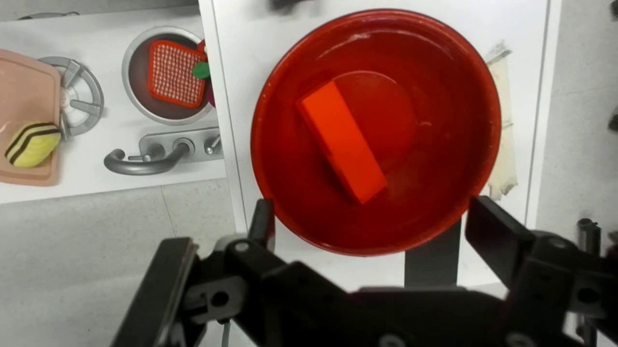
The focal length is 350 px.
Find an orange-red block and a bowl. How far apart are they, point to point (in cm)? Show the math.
Orange-red block: at (345, 141), depth ≈ 24.2 cm
Bowl: at (434, 144), depth ≈ 25.2 cm
Gap in the image plane ≈ 6.4 cm
Depth gap = 25.2 - 24.2 = 1.0 cm
Total distance = √(gap in the image plane² + depth gap²) = √(6.4² + 1.0²) = 6.5 cm
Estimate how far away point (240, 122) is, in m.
0.263
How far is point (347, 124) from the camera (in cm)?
24.1
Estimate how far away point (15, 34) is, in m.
0.566
